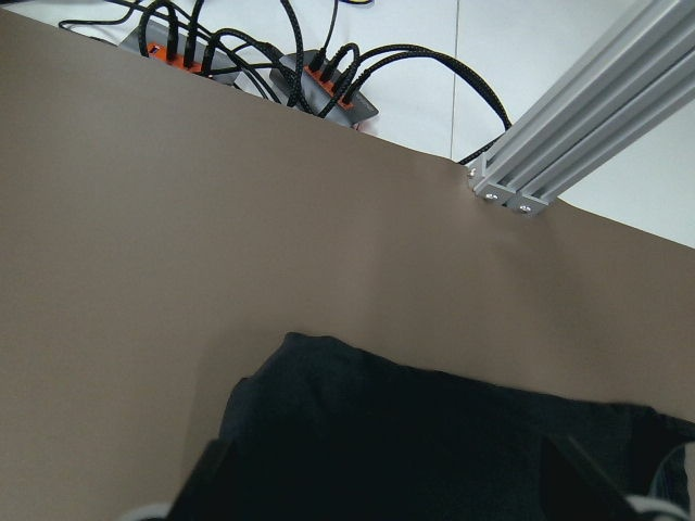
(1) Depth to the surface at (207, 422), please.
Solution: 26.7 centimeters
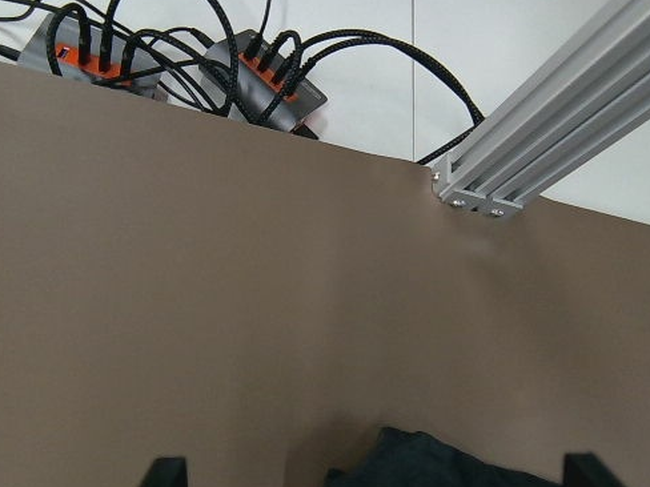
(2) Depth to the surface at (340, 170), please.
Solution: 43.6 centimeters
